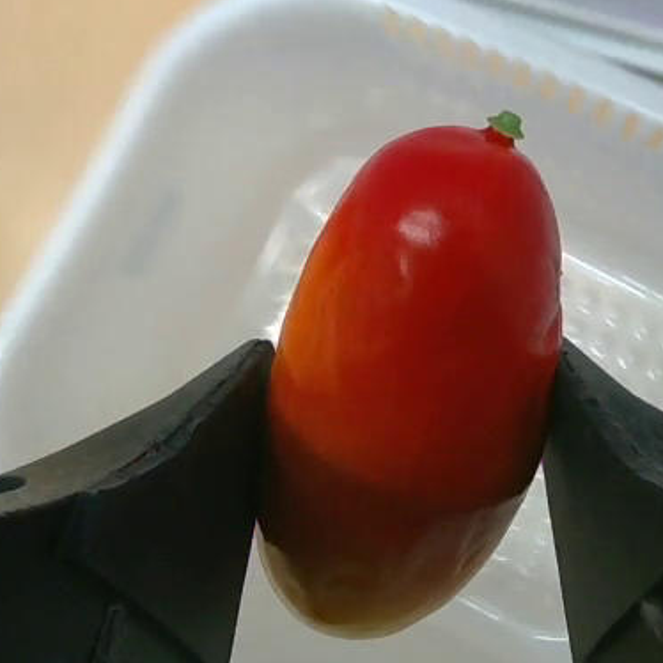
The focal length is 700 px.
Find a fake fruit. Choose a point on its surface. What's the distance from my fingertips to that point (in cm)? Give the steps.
Where the fingertips would meet: pixel (403, 348), depth ≈ 14.9 cm
Fake fruit: pixel (421, 339), depth ≈ 10.2 cm
Forward = object depth - fingertip depth = 10.2 - 14.9 = -4.7 cm
Right of the fingertips ≈ 0.4 cm
Down from the fingertips ≈ -0.7 cm
Total distance = √(forward² + right² + down²) = √((-4.7)² + 0.4² + (-0.7)²) = 4.8 cm
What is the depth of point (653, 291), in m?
0.372
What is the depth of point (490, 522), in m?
0.121
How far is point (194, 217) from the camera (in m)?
0.345
